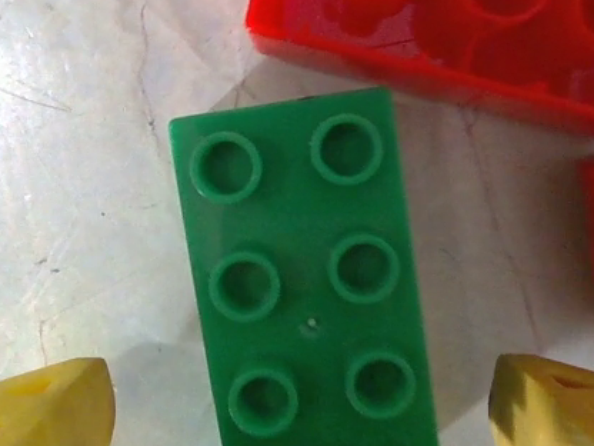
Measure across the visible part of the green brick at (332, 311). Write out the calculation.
Actual span ≈ 3.0 cm
Edge pixels: (204, 330), (417, 300)
Apparent span = √((417 − 204)² + (330 − 300)²) = 215 px
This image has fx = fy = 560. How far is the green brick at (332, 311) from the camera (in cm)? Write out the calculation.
Distance from the camera = focal length × actual span / apparent span = 560 × 3.0 / 215 = 7.8 cm
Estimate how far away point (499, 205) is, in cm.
9.7
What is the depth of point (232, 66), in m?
0.096
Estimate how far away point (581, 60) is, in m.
0.076
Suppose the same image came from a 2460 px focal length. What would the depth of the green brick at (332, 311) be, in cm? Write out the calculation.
Distance from the camera = focal length × actual span / apparent span = 2460 × 3.0 / 215 = 34.3 cm
